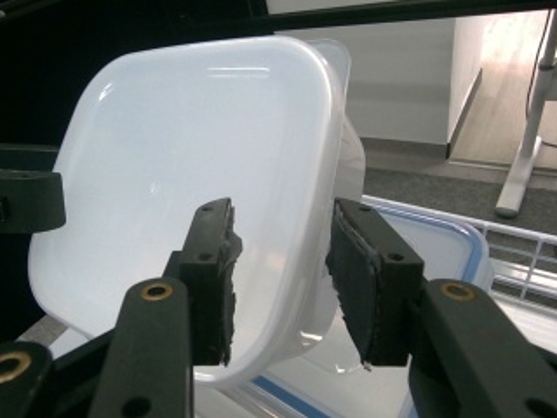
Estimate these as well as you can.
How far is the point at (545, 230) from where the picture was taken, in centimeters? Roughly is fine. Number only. 133
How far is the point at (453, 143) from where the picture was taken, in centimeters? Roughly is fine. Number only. 175
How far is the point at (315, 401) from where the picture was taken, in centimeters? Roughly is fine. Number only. 14
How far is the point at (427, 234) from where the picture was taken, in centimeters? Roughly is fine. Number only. 20
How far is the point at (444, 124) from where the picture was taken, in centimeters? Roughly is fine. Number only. 163
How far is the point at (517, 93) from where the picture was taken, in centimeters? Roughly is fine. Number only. 196
